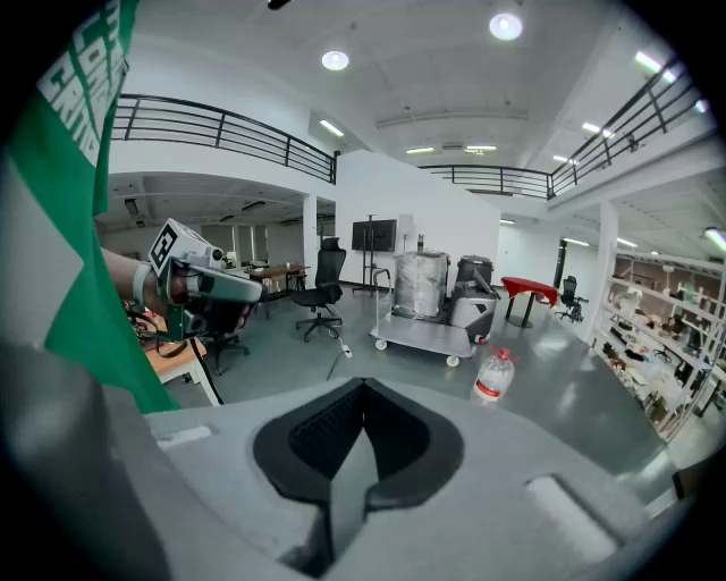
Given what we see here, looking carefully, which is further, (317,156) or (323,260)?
(317,156)

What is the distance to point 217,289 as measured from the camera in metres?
0.175

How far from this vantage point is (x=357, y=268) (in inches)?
180.69

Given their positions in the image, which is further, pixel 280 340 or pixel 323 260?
pixel 323 260

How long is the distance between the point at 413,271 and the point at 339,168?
156.93 inches

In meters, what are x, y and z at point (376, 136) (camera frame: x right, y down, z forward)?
(0.465, -6.265, 5.435)

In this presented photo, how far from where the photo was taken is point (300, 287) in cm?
242.2

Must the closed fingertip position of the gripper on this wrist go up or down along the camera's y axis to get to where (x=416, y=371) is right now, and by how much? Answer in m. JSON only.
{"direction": "down", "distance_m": 0.710}

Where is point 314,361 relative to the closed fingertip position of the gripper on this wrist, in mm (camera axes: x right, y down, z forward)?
(-500, 644, 1541)

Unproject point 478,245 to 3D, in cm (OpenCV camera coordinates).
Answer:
(230.9, -96.9, 304.3)

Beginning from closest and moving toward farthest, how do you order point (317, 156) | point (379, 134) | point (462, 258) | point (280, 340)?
1. point (280, 340)
2. point (462, 258)
3. point (317, 156)
4. point (379, 134)

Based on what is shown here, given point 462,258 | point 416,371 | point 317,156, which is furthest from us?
point 317,156

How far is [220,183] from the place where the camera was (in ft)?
7.694

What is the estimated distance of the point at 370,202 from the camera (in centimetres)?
397.5

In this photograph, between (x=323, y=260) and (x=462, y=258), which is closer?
(x=323, y=260)

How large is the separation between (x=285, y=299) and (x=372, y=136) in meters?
6.898

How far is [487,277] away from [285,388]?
3.095 meters

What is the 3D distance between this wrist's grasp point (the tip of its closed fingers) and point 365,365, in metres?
1.656

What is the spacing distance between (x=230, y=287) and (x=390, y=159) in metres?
4.618

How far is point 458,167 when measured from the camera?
4017 millimetres

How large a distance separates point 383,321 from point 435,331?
64.6 centimetres

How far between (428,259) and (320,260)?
57.17 inches

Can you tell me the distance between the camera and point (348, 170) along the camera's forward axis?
4.036 m

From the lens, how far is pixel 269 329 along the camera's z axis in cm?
220.4

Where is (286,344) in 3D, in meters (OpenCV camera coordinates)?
(-0.932, 0.612, 1.902)

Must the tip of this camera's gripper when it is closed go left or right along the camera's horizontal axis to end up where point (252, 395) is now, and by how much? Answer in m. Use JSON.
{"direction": "left", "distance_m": 0.908}

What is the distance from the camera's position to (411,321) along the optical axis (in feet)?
7.192
